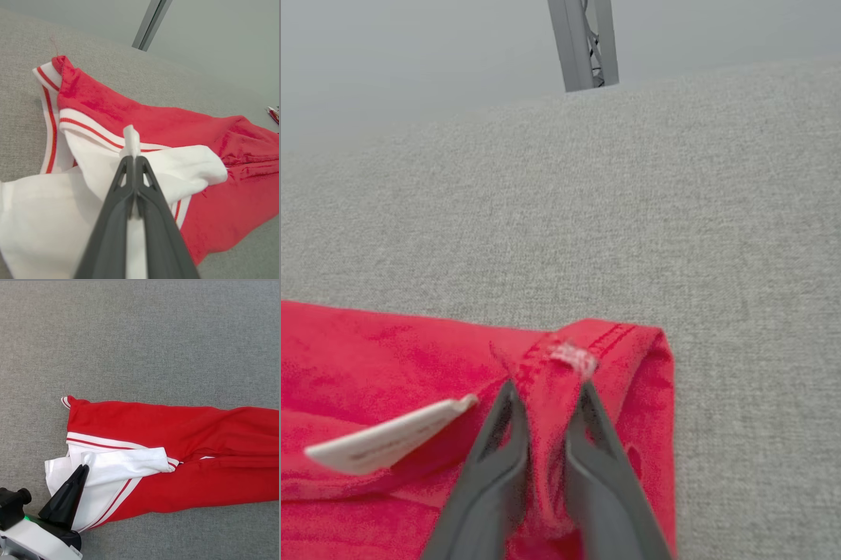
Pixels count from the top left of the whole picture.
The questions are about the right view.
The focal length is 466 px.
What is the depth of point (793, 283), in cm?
15.6
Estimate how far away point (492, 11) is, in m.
0.537
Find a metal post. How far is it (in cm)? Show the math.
Location: (579, 26)
Edges: (553, 31), (613, 24)
Apparent span = √((613 - 553)² + (31 - 24)²) = 60 px
Real span ≈ 6.9 cm
Distance from the camera = focal length · real span / apparent span = 466 · 6.9 / 60 = 53.6 cm
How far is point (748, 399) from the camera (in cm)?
13.3
